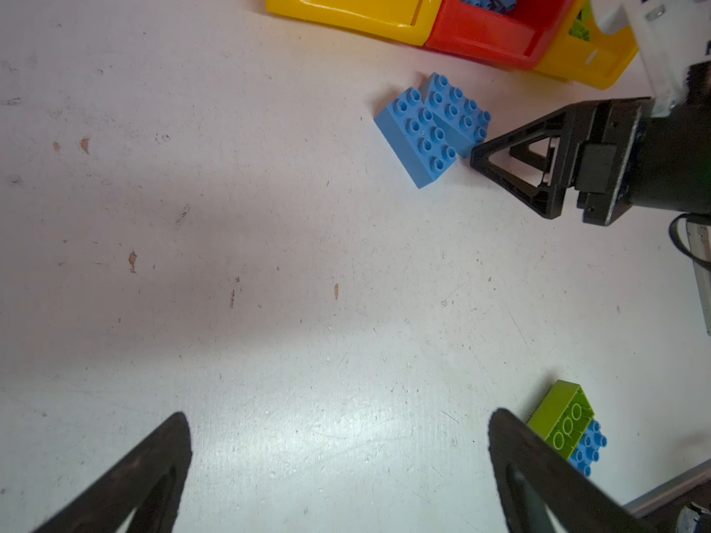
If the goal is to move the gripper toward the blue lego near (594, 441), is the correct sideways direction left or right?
right
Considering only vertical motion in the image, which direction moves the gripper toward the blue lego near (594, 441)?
down
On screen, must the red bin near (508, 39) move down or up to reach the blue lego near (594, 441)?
down
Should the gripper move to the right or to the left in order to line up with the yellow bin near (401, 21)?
right
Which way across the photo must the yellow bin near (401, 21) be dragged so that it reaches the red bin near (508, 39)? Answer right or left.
right
